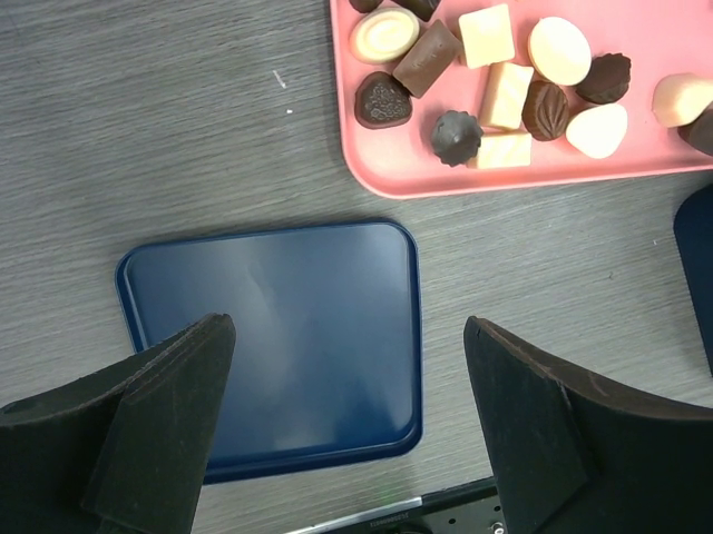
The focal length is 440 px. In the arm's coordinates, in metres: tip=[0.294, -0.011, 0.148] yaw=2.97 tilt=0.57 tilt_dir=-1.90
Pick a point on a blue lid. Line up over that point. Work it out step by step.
Blue lid: at (323, 303)
Where the gripper would land: (327, 233)
Gap right in the picture ≈ -0.003 m
Gap up in the picture ≈ -0.048 m
Picture right, in the arm's axes = (cos(yaw), sin(yaw)) = (cos(2.97), sin(2.97)) = (-0.985, 0.171)
Picture up, in the arm's axes = (-sin(yaw), cos(yaw)) = (-0.171, -0.985)
Move = gap right * picture right + gap up * picture up = -0.003 * (-0.985, 0.171) + (-0.048) * (-0.171, -0.985) = (0.011, 0.047) m
New position = tip + move = (0.294, -0.011) + (0.011, 0.047) = (0.305, 0.036) m
Distance to move = sqrt(0.011^2 + 0.047^2) = 0.048 m
Lined up before the move (within 0.02 m)? 0.048 >= 0.02, so no
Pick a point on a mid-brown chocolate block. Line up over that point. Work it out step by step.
Mid-brown chocolate block: at (439, 47)
Where the gripper would land: (327, 233)
Gap right in the picture ≈ 0.059 m
Gap up in the picture ≈ 0.105 m
Picture right, in the arm's axes = (cos(yaw), sin(yaw)) = (cos(2.97), sin(2.97)) = (-0.985, 0.171)
Picture up, in the arm's axes = (-sin(yaw), cos(yaw)) = (-0.171, -0.985)
Move = gap right * picture right + gap up * picture up = 0.059 * (-0.985, 0.171) + 0.105 * (-0.171, -0.985) = (-0.076, -0.093) m
New position = tip + move = (0.294, -0.011) + (-0.076, -0.093) = (0.218, -0.104) m
Distance to move = sqrt((-0.076)^2 + (-0.093)^2) = 0.120 m
Lined up before the move (within 0.02 m)? 0.120 >= 0.02, so no
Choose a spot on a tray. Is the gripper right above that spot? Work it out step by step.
Tray: at (664, 36)
Where the gripper would land: (327, 233)
Gap right in the picture ≈ 0.201 m
Gap up in the picture ≈ 0.117 m
Picture right, in the arm's axes = (cos(yaw), sin(yaw)) = (cos(2.97), sin(2.97)) = (-0.985, 0.171)
Picture up, in the arm's axes = (-sin(yaw), cos(yaw)) = (-0.171, -0.985)
Move = gap right * picture right + gap up * picture up = 0.201 * (-0.985, 0.171) + 0.117 * (-0.171, -0.985) = (-0.218, -0.081) m
New position = tip + move = (0.294, -0.011) + (-0.218, -0.081) = (0.076, -0.092) m
Distance to move = sqrt((-0.218)^2 + (-0.081)^2) = 0.233 m
Lined up (within 0.02 m)? 0.233 >= 0.02, so no
